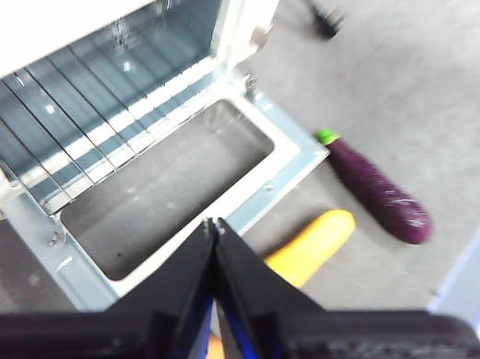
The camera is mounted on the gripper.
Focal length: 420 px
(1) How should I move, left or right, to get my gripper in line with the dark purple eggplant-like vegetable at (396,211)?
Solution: I'm going with right.
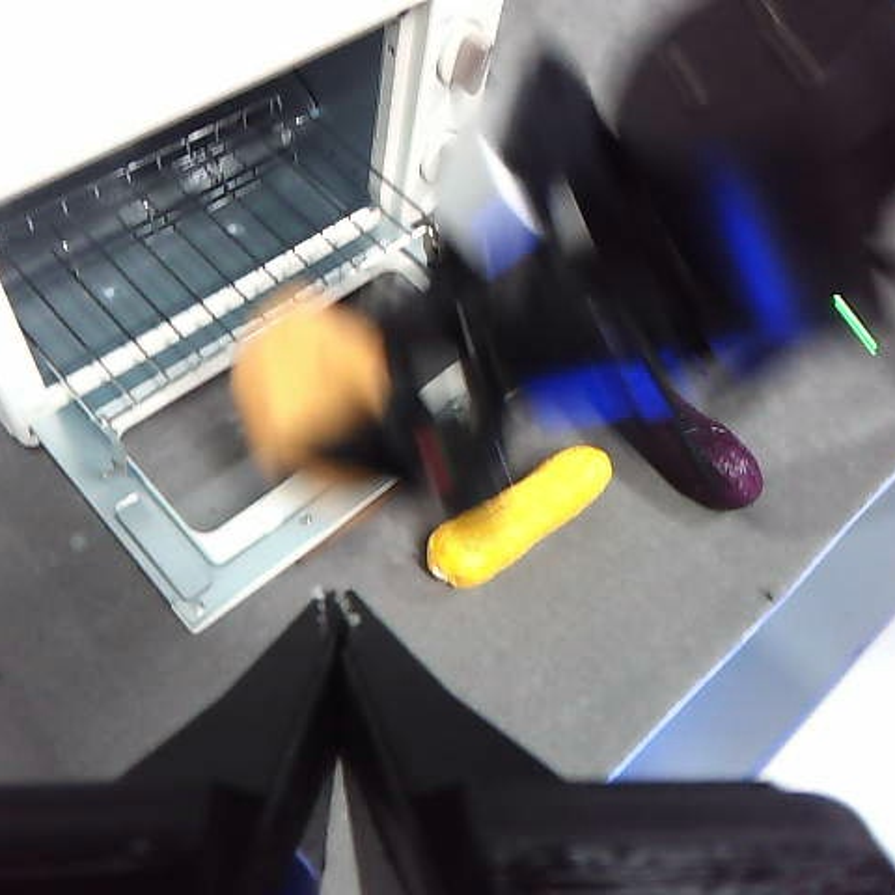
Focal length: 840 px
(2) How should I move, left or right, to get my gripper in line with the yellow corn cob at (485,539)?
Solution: I'm going with right.
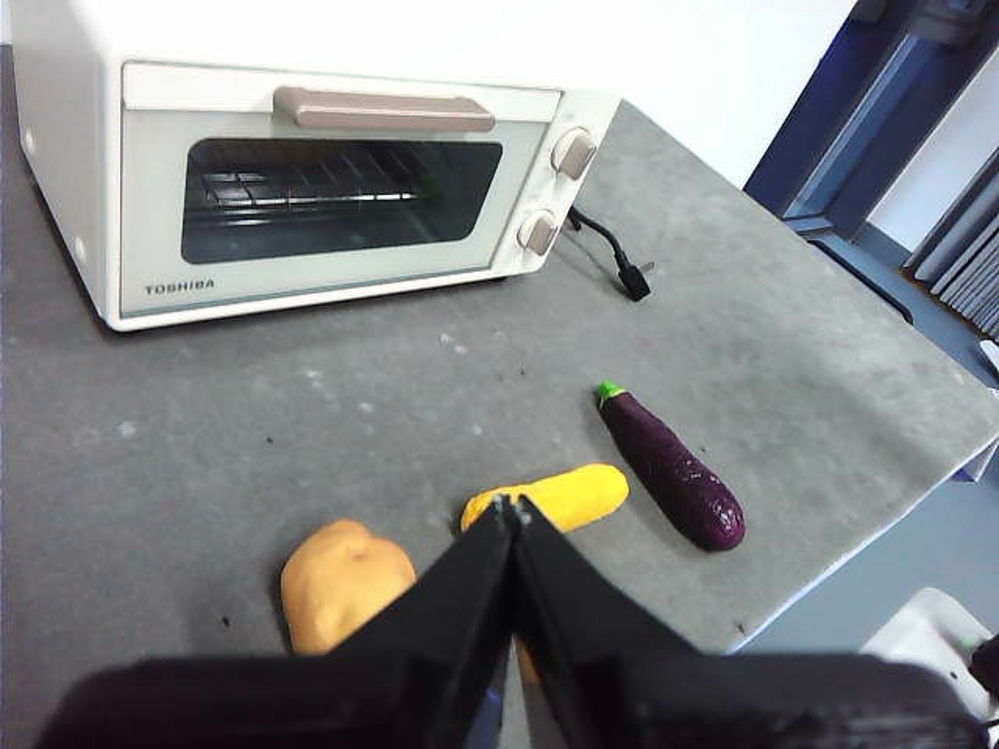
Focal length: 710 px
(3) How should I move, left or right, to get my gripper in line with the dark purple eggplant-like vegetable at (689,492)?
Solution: I'm going with right.
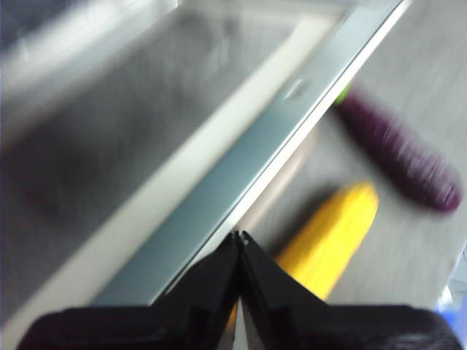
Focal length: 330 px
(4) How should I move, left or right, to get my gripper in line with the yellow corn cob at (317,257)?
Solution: I'm going with right.
